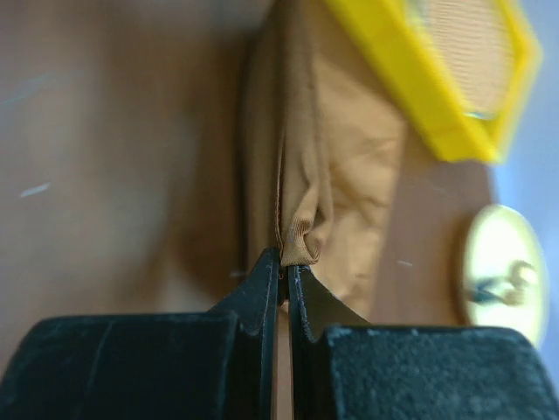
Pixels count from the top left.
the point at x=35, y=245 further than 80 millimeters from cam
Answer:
Yes.
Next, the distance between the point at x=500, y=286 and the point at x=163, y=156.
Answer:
452 millimeters.
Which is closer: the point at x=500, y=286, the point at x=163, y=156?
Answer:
The point at x=163, y=156.
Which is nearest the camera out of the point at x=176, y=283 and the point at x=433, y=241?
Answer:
The point at x=176, y=283.
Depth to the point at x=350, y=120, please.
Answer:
346 millimeters.
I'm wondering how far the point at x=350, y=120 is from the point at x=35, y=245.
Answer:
281 millimeters.
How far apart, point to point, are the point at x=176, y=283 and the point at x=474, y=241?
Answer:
371 millimeters.
